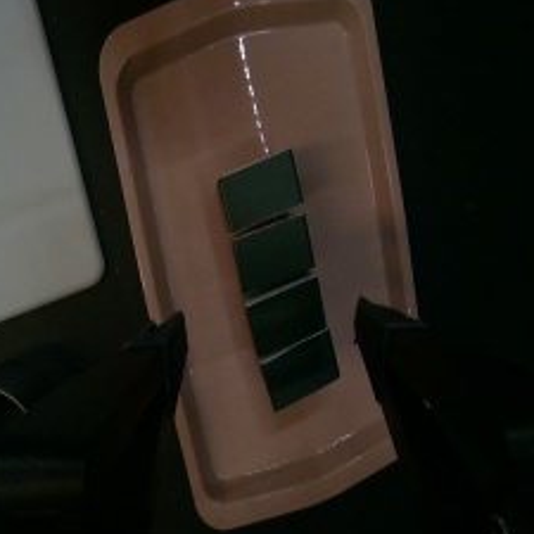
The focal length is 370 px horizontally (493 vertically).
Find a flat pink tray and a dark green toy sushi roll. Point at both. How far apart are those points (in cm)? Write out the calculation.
Flat pink tray: pixel (160, 148), depth ≈ 21.3 cm
Dark green toy sushi roll: pixel (276, 285), depth ≈ 20.0 cm
Offset across the image ≈ 8.9 cm
Depth offset = 21.3 - 20.0 = 1.3 cm
Distance = √(offset across the image² + depth offset²) = √(8.9² + 1.3²) = 9.0 cm
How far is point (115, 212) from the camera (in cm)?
21.2
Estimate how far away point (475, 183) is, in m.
0.246
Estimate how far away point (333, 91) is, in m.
0.227
